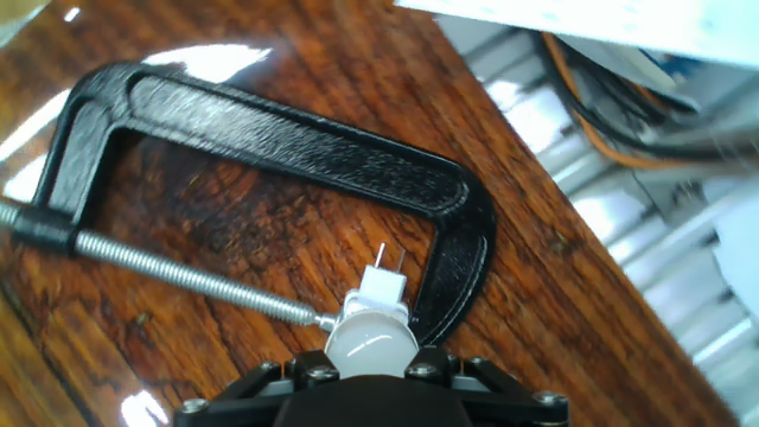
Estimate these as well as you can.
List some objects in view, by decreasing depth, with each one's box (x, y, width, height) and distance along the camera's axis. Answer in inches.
orange cable: [542, 32, 142, 138]; 14.0 in
black metal c-clamp: [0, 63, 496, 281]; 13.9 in

